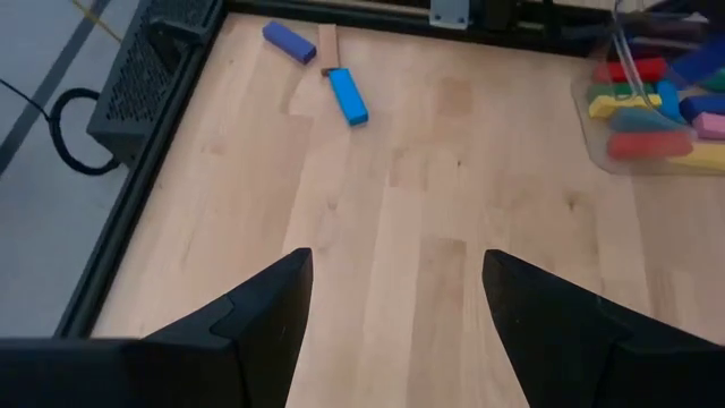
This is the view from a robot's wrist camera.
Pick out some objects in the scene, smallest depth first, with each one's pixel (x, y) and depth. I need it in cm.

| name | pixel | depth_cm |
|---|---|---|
| red block | [655, 144] | 41.5 |
| bright blue block | [355, 111] | 43.3 |
| clear plastic container | [625, 128] | 43.4 |
| bright blue block | [624, 119] | 43.4 |
| bright blue block | [670, 108] | 44.0 |
| yellow block | [603, 107] | 44.3 |
| dark blue block | [691, 107] | 44.4 |
| green block | [620, 88] | 45.1 |
| red block | [654, 69] | 46.7 |
| bright blue block | [300, 49] | 47.1 |
| dark blue block | [693, 67] | 47.2 |
| wooden block | [329, 47] | 47.5 |
| black perforated metal box | [138, 85] | 80.5 |

